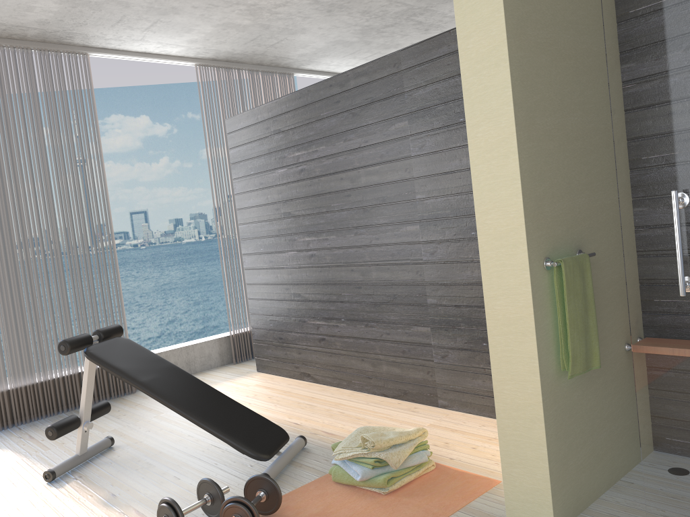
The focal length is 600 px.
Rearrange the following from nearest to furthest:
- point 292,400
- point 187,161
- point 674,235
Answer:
point 674,235 → point 292,400 → point 187,161

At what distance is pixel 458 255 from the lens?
3362 millimetres

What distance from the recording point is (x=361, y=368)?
4.09 meters

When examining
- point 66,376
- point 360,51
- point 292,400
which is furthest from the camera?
point 360,51

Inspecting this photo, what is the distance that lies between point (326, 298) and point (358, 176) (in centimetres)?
94

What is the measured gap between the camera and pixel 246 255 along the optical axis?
4980 millimetres

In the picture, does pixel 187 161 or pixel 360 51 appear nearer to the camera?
pixel 360 51

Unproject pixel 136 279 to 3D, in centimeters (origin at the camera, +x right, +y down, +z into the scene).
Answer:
(-1142, 116, 3273)

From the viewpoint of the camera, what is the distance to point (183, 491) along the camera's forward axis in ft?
9.33

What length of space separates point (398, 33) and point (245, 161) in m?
1.79

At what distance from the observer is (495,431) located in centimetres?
313

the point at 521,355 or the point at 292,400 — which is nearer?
the point at 521,355

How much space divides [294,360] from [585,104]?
3022 mm

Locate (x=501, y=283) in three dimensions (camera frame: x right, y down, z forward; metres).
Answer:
(0.56, 0.09, 2.14)

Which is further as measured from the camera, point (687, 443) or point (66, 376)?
point (66, 376)

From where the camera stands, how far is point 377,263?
385cm

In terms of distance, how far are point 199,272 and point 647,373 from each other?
32843 millimetres

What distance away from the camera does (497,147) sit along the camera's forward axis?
2082 mm

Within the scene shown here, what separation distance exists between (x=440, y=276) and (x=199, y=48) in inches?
118

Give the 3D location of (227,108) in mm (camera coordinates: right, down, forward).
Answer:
(-1085, -1383, 5512)

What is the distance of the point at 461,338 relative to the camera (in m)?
3.42

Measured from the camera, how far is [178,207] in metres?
33.0

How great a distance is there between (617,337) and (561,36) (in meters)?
1.23
